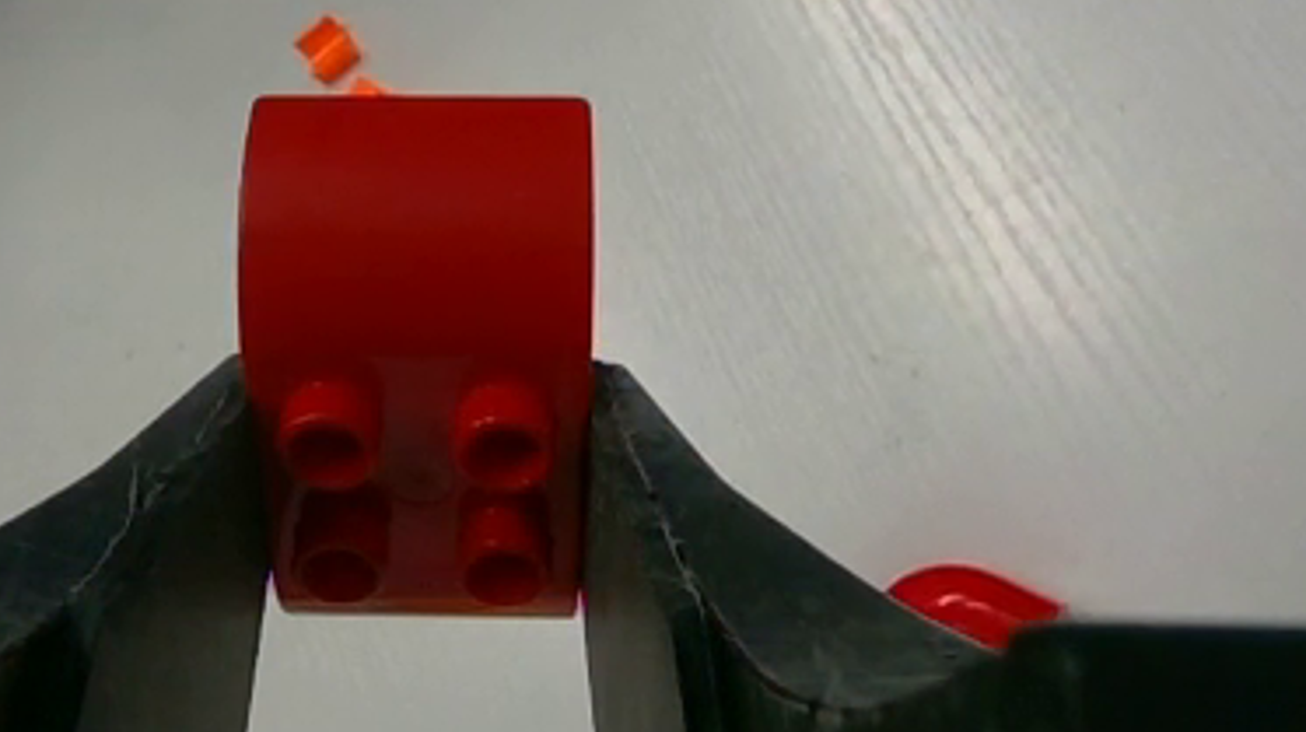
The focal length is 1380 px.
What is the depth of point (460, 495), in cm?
13.0
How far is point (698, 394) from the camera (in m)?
0.387
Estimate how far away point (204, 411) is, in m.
0.124
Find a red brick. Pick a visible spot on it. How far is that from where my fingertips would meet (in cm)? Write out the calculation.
Where the fingertips would meet: at (426, 391), depth ≈ 14.9 cm
Red brick: at (418, 327), depth ≈ 12.2 cm
Ahead = object depth − fingertip depth = 12.2 − 14.9 = -2.7 cm
Right of the fingertips ≈ 0.0 cm
Down from the fingertips ≈ -0.9 cm
Straight-line distance = √(ahead² + right² + down²) = √((-2.7)² + 0.0² + (-0.9)²) = 2.8 cm
